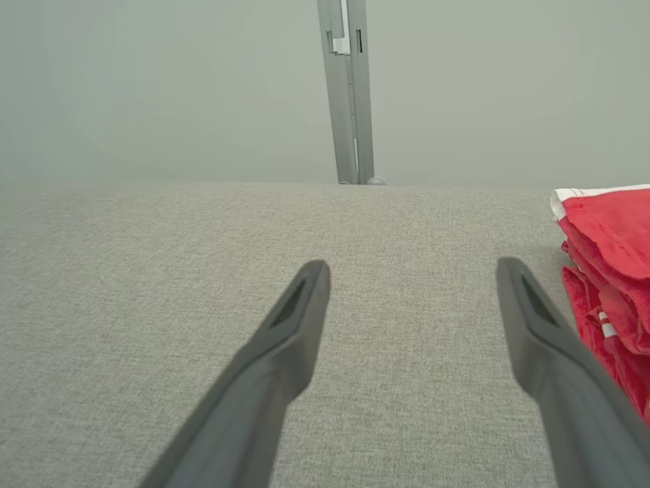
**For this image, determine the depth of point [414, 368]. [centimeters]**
23.9

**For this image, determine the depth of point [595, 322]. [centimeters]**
23.3

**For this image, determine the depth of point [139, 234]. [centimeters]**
41.7

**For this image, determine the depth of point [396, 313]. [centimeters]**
27.7

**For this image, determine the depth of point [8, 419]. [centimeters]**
25.9

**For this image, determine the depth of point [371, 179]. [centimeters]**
81.6

